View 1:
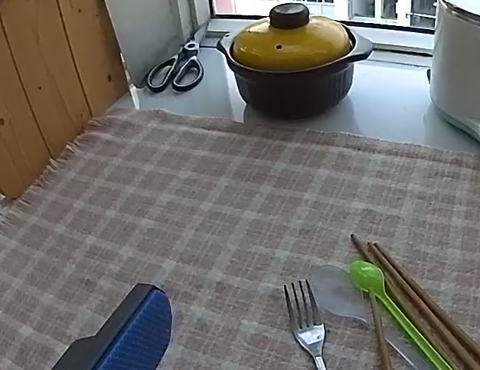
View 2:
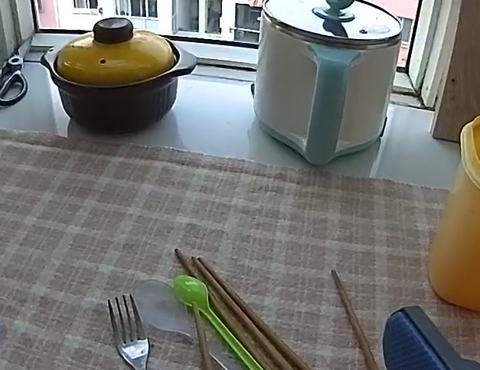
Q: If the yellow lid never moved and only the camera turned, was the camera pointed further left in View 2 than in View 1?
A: No
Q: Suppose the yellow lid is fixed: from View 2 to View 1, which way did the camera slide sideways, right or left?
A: Left
